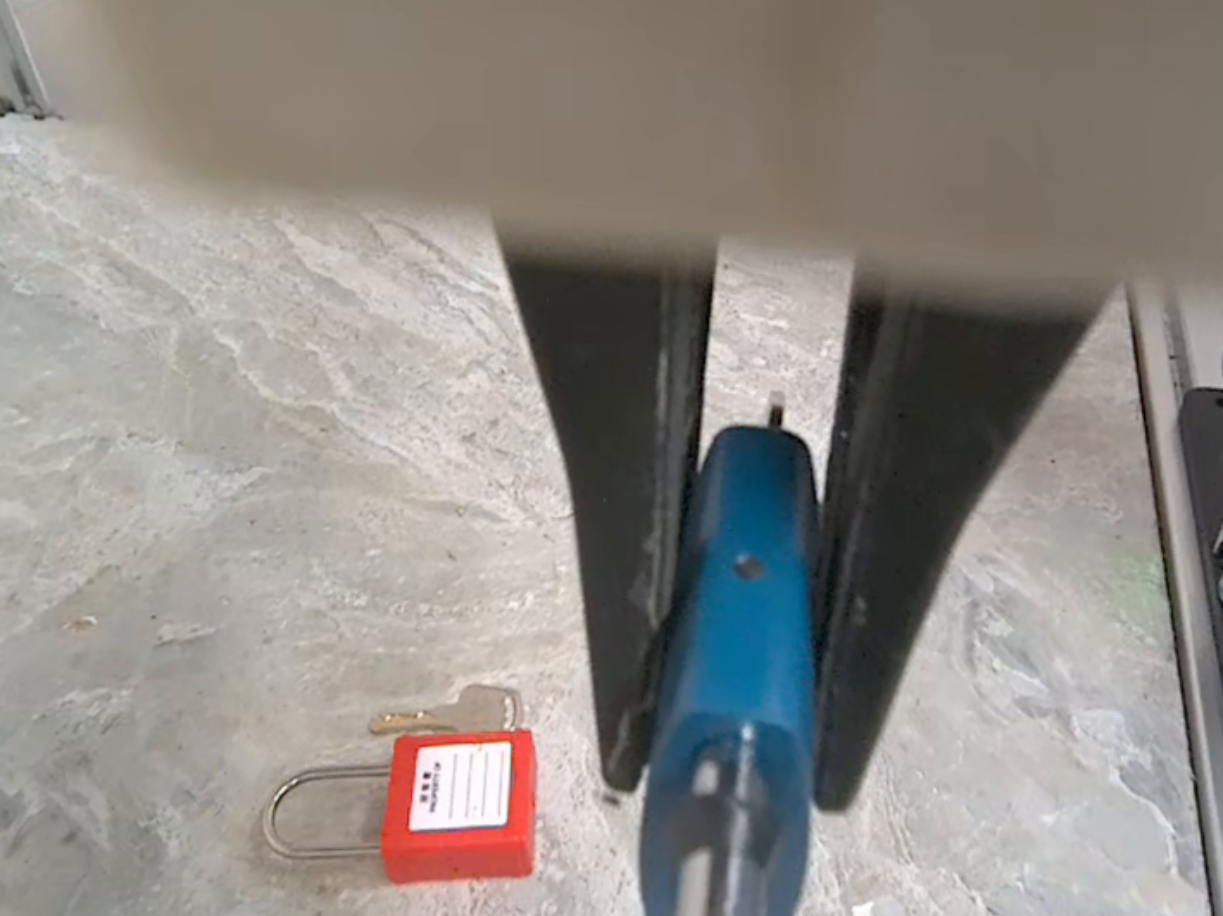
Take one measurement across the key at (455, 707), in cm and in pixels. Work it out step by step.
Physical size ≈ 4.6 cm
Opposite edges: (389, 711), (519, 705)
Size in pixels = √((519 − 389)² + (711 − 705)²) = 130 px
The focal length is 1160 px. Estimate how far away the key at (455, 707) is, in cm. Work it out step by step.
Distance = focal length × physical size / size in pixels = 1160 × 4.6 / 130 = 41.0 cm
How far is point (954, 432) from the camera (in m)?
0.091
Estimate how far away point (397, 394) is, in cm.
53.8
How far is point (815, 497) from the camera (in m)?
0.113
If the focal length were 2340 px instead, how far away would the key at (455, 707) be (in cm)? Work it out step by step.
Distance = focal length × physical size / size in pixels = 2340 × 4.6 / 130 = 82.8 cm
